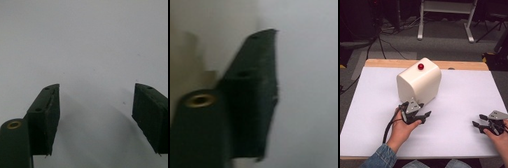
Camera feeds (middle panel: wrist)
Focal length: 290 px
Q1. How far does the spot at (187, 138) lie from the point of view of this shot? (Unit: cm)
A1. It's 6.7 centimetres away.

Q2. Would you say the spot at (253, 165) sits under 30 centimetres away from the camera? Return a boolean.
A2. true

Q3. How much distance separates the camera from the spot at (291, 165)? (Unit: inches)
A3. I'd say 6.3 inches.

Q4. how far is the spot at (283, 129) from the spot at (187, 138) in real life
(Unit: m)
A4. Roughly 0.112 metres.

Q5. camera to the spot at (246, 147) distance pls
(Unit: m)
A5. 0.089 metres or so.

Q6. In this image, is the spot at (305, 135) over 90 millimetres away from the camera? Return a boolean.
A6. true

